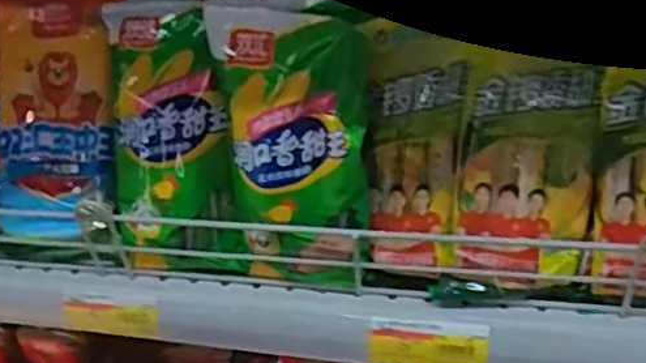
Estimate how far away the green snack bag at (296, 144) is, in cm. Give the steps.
Opposite edges: (285, 10), (285, 279)
Actual size: about 17.9 cm
Size in pixels = 279 - 10 = 269 px
Focal length: about 760 px
Distance from the camera = focal length * actual size / size in pixels = 760 * 17.9 / 269 = 50.6 cm
